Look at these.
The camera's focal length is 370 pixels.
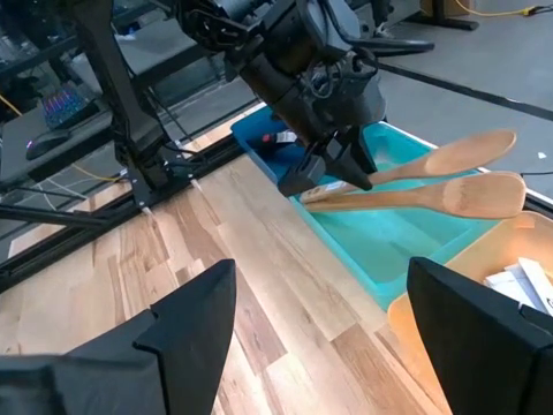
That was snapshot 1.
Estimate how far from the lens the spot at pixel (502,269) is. 0.390 metres.
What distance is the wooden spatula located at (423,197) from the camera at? 0.419 metres.
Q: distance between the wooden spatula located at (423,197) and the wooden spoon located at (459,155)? 0.068 metres.
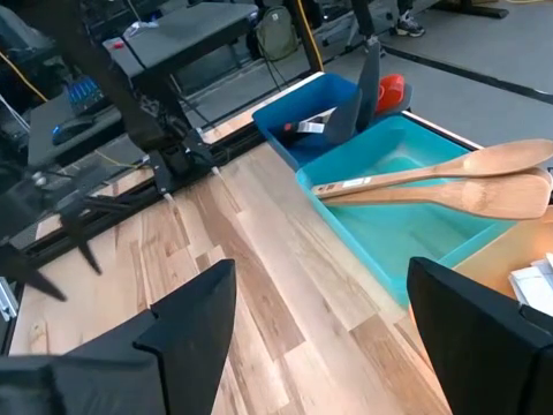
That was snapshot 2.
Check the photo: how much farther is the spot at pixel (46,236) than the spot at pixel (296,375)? 0.386 metres.
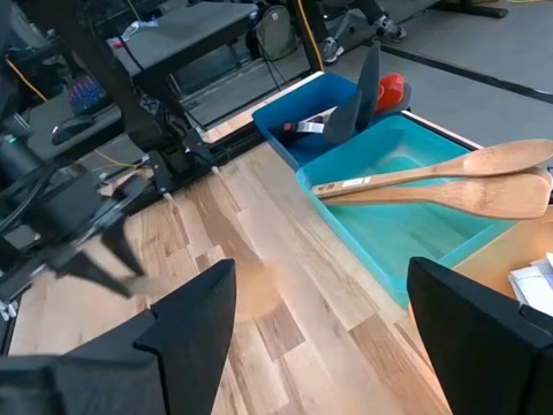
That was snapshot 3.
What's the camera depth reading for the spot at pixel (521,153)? 0.363 metres.
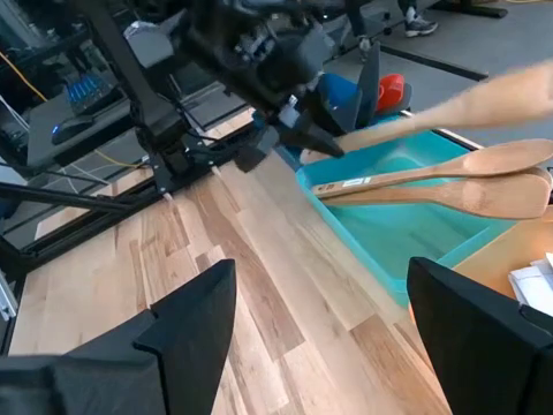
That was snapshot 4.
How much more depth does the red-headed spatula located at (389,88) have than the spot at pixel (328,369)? 0.178 metres.
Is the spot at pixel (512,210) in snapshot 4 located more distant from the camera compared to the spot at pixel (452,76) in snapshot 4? No.
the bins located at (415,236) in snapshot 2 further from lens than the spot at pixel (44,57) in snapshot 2 No.
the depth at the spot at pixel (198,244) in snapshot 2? 0.608 metres.
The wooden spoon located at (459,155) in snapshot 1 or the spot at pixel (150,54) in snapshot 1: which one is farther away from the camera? The spot at pixel (150,54) in snapshot 1.
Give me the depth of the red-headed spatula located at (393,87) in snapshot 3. 0.556 metres.
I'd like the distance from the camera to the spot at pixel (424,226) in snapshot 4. 0.468 metres.
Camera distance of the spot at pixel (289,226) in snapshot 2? 0.562 metres.
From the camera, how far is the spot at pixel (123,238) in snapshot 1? 0.705 metres.
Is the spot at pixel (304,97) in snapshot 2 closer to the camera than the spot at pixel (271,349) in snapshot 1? No.
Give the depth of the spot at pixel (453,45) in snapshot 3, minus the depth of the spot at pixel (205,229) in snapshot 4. 1.865 metres.
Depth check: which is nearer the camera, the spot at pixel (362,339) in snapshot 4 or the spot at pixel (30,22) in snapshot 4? The spot at pixel (362,339) in snapshot 4.
